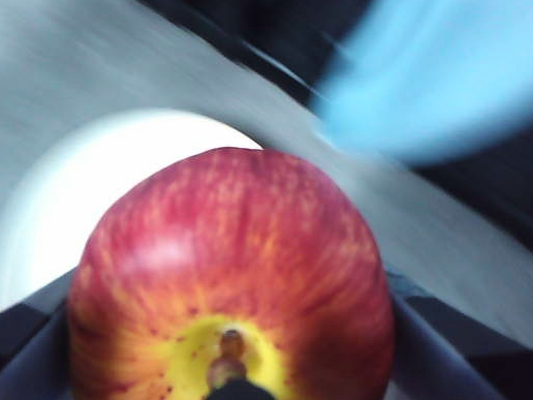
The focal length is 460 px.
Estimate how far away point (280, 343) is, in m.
0.09
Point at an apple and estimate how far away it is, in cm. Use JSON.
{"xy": [237, 241], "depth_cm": 8.4}
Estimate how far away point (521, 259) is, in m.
0.27
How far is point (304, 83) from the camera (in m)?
0.30
